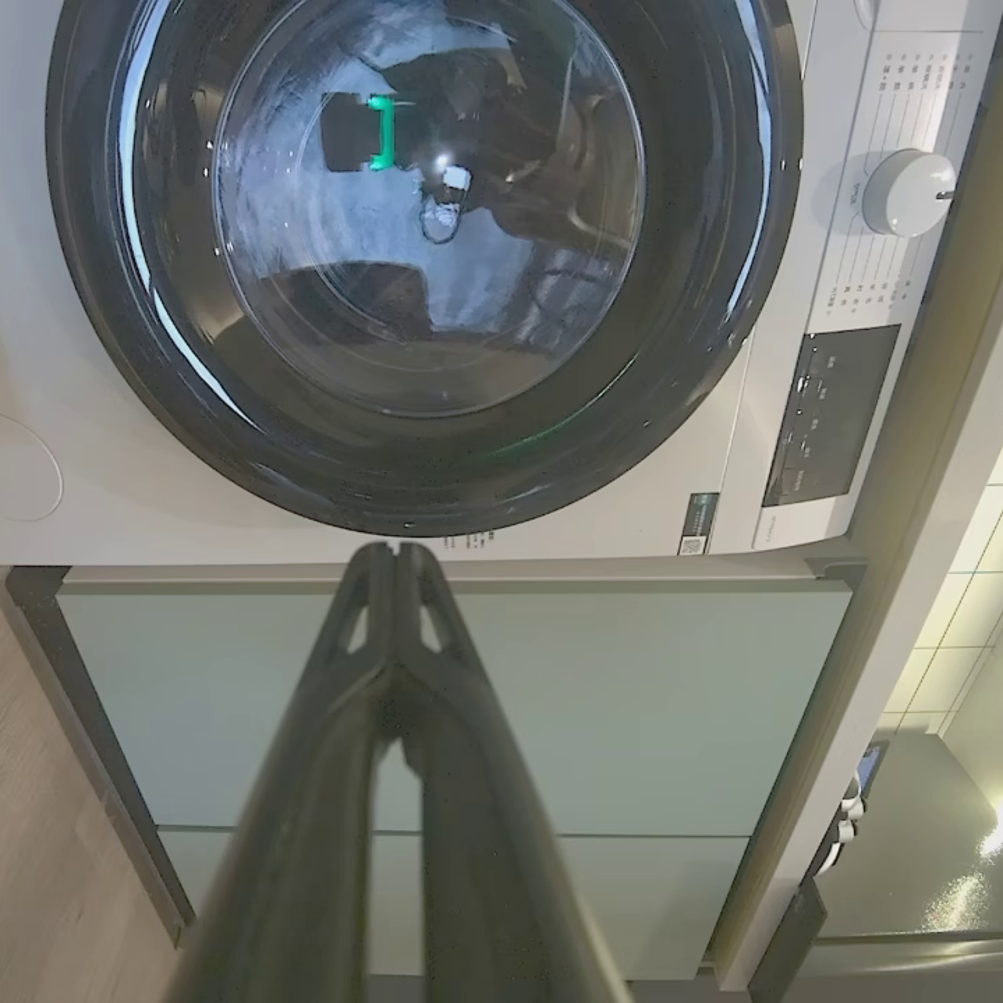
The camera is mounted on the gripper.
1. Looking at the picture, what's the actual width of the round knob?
56 mm.
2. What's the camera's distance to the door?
472 mm.
